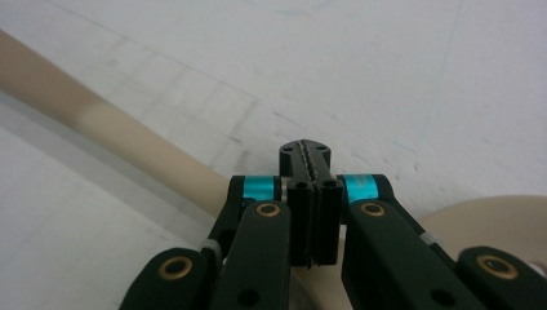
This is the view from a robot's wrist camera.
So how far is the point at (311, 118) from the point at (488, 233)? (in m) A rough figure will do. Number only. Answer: 0.08
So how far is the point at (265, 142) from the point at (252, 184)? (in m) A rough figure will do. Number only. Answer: 0.04
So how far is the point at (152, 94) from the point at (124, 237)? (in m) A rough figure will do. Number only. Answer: 0.06
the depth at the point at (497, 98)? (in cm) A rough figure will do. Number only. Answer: 14
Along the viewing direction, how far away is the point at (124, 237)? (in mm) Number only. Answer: 98
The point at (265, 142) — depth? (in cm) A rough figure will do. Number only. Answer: 12
